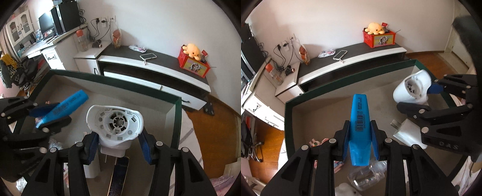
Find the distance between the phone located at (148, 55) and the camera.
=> Roughly 787 millimetres.
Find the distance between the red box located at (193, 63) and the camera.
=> Roughly 594 millimetres.
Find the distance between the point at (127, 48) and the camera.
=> Roughly 882 millimetres.
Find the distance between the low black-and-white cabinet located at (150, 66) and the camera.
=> Roughly 707 millimetres.
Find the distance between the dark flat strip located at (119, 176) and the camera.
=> Roughly 98 millimetres.
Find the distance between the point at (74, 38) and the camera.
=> Roughly 721 millimetres.
